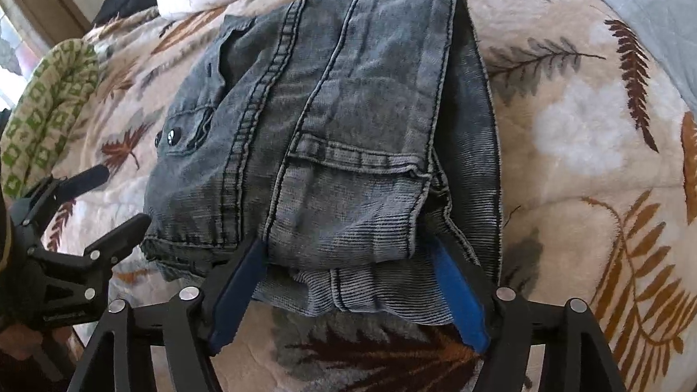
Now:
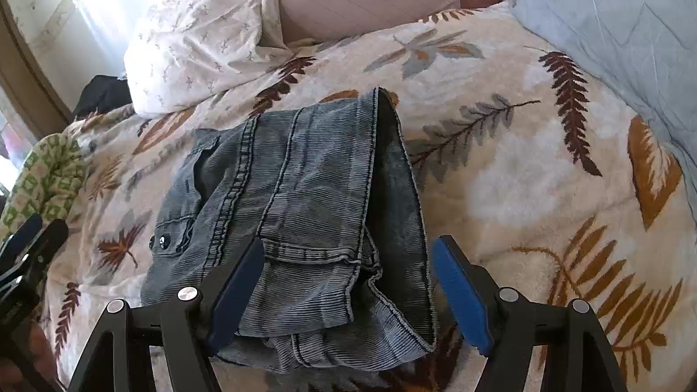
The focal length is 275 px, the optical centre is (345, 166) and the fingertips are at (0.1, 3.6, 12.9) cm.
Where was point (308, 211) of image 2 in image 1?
[366, 103]
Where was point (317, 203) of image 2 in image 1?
[378, 96]
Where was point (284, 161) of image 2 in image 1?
[337, 45]
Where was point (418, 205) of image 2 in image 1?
[492, 120]
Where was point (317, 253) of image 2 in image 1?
[376, 158]
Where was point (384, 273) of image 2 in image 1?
[452, 200]
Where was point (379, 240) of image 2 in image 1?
[444, 157]
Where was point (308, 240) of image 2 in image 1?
[364, 140]
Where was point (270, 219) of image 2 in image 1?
[315, 110]
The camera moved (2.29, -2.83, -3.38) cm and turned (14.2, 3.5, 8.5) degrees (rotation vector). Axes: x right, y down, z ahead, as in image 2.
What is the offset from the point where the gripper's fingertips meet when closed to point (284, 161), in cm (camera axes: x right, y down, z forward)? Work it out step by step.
In image 1: (337, 45)
Lens distortion: too large to triangulate
Depth by eye ≈ 20.5 cm
Right of the camera = (x − centre x) × depth / focal length = (284 − 345) × 20.5 / 275 = -4.5 cm
Down from the camera = (y − centre y) × depth / focal length = (161 − 166) × 20.5 / 275 = -0.4 cm
From the fingertips = (right, down, depth) − fingertips = (-4.5, -0.4, 20.5) − (0.1, 3.6, 12.9) = (-4.6, -4.0, 7.6) cm
Between the fingers? no
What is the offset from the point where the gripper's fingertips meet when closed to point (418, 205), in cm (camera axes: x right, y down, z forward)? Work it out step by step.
In image 1: (492, 120)
Lens distortion: too large to triangulate
Depth by eye ≈ 17.4 cm
Right of the camera ≈ 4.8 cm
Down from the camera ≈ 2.6 cm
From the fingertips = (right, down, depth) − fingertips = (4.8, 2.6, 17.4) − (0.1, 3.6, 12.9) = (4.7, -1.0, 4.5) cm
Between the fingers? no
